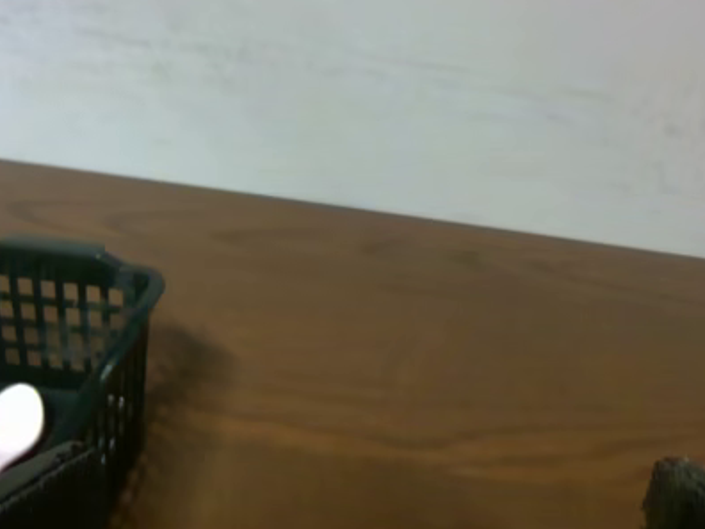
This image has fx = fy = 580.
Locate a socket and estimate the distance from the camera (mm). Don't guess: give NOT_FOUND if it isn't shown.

NOT_FOUND

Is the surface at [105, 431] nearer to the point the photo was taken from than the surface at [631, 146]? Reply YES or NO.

YES.

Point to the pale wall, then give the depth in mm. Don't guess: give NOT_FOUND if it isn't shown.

[429, 91], 539 mm

